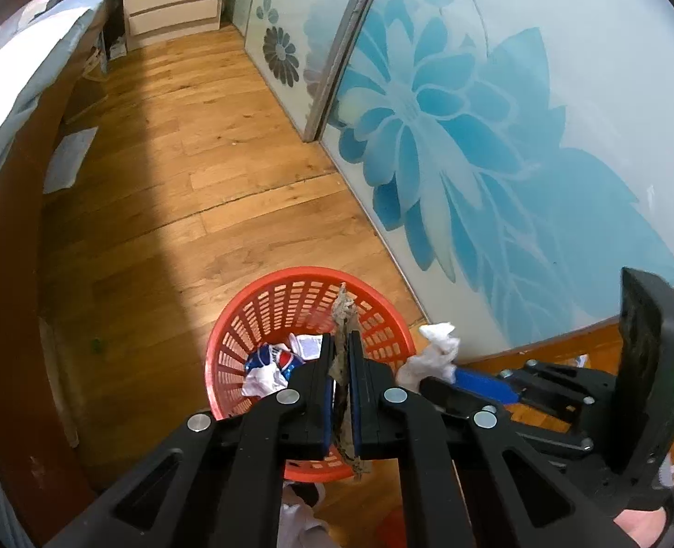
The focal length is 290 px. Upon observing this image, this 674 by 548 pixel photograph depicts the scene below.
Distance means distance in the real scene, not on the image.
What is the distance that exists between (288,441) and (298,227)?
63.2 centimetres

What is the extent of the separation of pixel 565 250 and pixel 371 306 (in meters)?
0.307

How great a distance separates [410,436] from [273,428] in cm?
3.4

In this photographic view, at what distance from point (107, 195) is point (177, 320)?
41.5 cm

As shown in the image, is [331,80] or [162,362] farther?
[331,80]

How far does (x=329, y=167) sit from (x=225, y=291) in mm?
446

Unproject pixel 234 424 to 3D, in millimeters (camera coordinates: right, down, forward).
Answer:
(-30, 43, 71)

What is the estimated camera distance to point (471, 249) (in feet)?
1.578

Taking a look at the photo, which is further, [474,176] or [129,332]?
[129,332]

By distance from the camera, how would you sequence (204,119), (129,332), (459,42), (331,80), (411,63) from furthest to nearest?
(204,119)
(331,80)
(129,332)
(411,63)
(459,42)

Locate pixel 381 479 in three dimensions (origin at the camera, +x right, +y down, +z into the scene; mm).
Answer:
(96, 451, 504)

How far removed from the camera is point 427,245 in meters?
0.581

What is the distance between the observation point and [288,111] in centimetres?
79.8

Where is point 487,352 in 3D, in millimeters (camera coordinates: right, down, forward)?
(316, 165, 523)

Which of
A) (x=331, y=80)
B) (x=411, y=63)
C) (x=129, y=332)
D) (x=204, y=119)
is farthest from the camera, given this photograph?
(x=204, y=119)

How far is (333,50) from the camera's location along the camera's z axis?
20.28 inches

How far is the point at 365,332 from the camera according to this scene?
1.440 ft

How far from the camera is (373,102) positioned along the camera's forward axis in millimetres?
539

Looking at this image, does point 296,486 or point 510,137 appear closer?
point 510,137

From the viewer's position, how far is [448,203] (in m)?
0.491

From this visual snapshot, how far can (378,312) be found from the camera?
1.271 ft

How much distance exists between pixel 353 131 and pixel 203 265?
0.474m

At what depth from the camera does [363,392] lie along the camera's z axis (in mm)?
82
